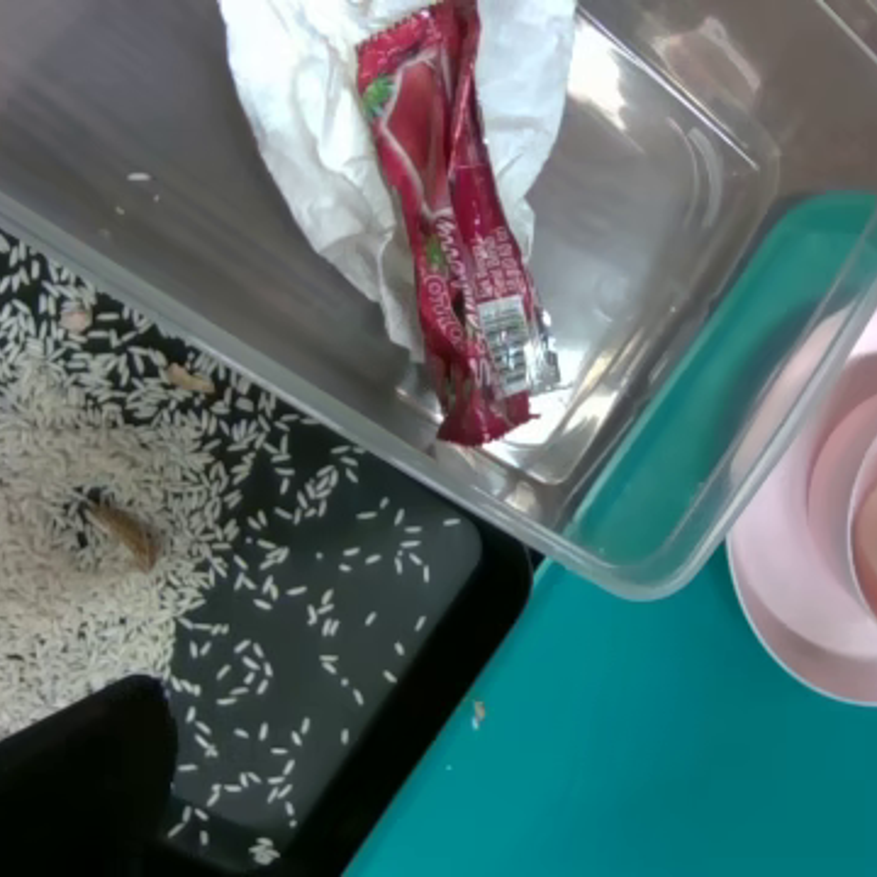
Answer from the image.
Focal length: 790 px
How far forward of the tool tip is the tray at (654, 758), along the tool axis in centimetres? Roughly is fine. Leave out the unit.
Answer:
18
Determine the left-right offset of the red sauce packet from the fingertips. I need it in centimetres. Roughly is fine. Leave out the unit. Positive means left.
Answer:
4
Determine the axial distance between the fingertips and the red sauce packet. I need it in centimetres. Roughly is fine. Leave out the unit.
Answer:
19
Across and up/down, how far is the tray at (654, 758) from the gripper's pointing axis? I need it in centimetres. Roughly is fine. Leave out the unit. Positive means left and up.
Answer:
-4, -21
